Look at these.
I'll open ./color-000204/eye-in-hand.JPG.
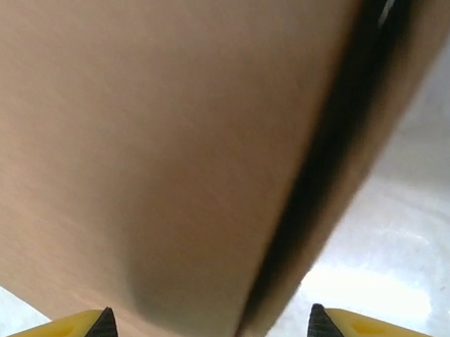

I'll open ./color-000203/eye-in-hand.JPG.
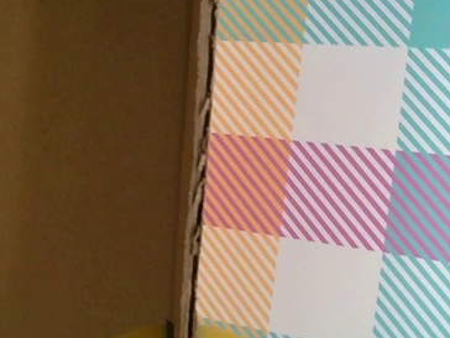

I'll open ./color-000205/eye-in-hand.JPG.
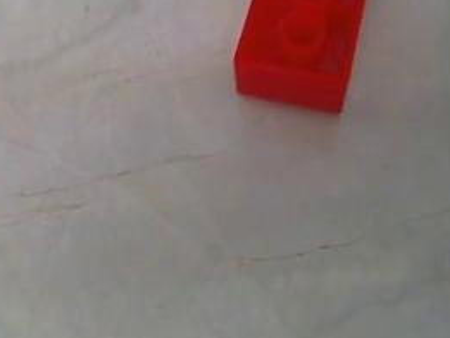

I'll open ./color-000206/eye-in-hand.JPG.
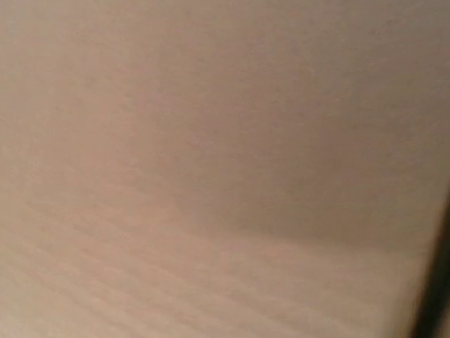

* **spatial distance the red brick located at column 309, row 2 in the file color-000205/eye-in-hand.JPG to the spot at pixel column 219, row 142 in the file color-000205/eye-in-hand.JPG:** 1.9 inches
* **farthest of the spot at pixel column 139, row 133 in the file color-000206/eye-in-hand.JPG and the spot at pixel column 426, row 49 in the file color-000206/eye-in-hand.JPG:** the spot at pixel column 139, row 133 in the file color-000206/eye-in-hand.JPG
